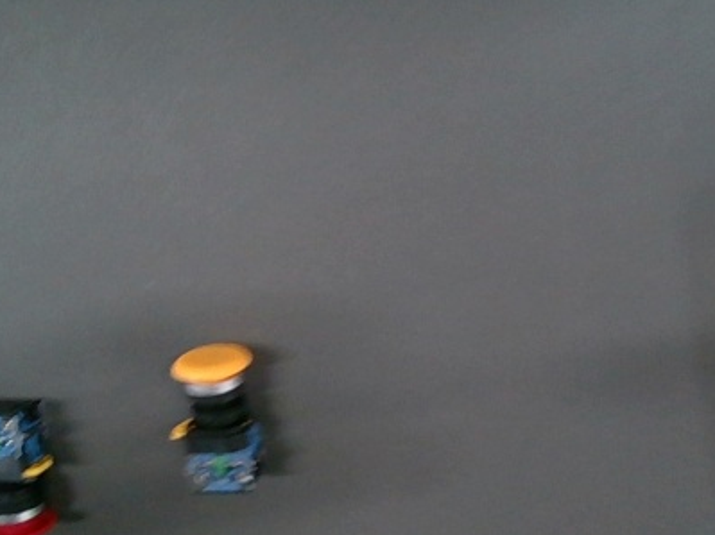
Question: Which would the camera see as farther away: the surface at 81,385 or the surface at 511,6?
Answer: The surface at 81,385

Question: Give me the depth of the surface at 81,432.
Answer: 40.6 cm

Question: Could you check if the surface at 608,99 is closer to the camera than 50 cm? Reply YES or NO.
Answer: YES

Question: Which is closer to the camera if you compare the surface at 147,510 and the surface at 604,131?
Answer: The surface at 604,131

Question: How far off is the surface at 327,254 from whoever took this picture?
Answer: 36.7 cm

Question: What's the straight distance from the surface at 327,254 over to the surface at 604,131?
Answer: 15.2 cm

